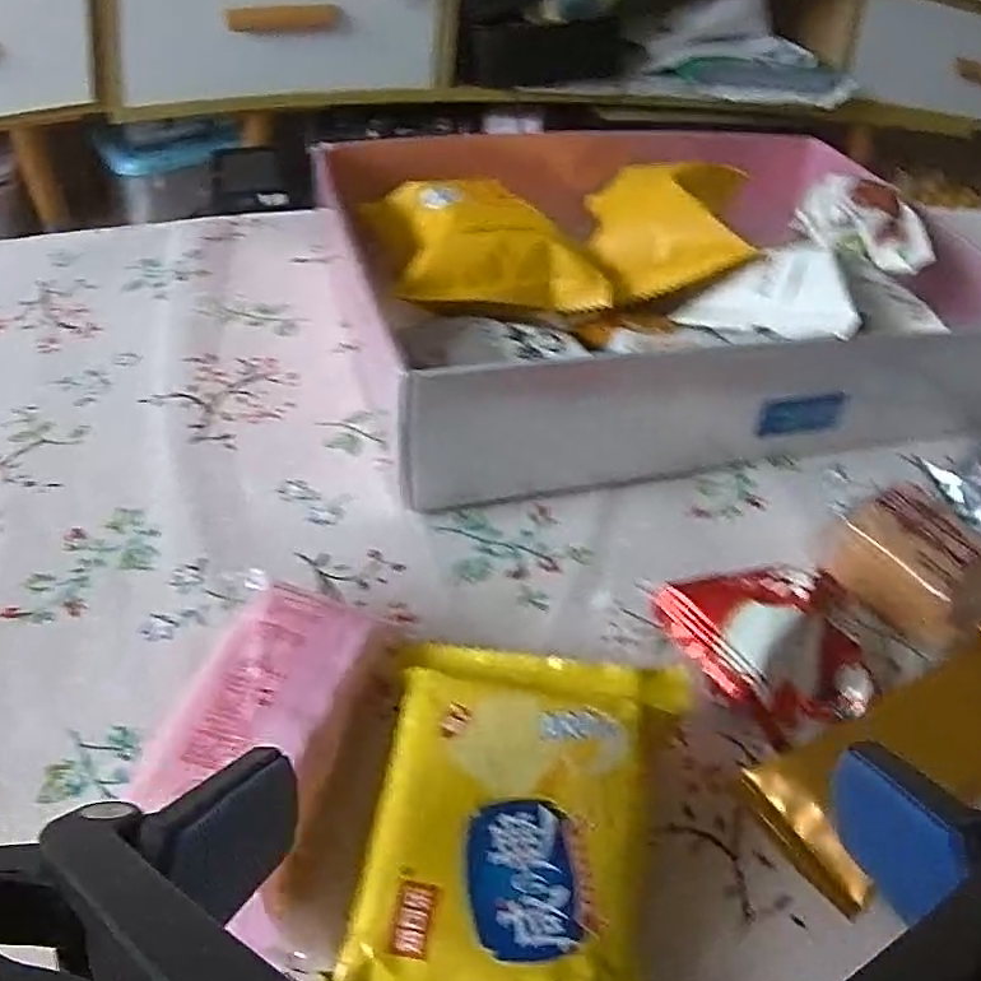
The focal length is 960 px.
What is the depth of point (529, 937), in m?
0.16
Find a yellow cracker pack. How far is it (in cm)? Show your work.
Location: (508, 831)
Endpoints: (375, 816), (643, 854)
Span in the image = sqrt((643 - 375)^2 + (854 - 816)^2) = 271 px
True span ≈ 5.2 cm
Distance = focal length * true span / span in the image = 960 * 5.2 / 271 = 18.4 cm
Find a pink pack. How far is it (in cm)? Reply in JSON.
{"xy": [283, 682], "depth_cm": 18.8}
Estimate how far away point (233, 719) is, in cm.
17.9
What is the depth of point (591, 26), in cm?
99.4
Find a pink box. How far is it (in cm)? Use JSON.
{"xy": [566, 423], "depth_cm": 26.5}
